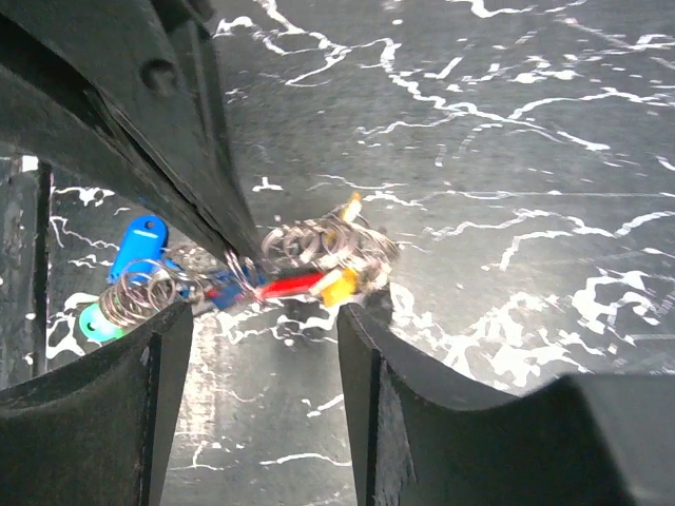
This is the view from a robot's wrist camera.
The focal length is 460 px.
Query: aligned with the blue-headed key at pixel (145, 241) within 4 centimetres?
A) Yes
B) No
Result: B)
Query: I need to know whether the yellow tag at pixel (340, 290) is less than 3 centimetres from the hand's fingertips.
A) No
B) Yes
Result: A)
Query: tcp to the blue-headed key at pixel (145, 241) along the approach axis, how far
A) 19.3 centimetres
B) 9.3 centimetres
Result: B)
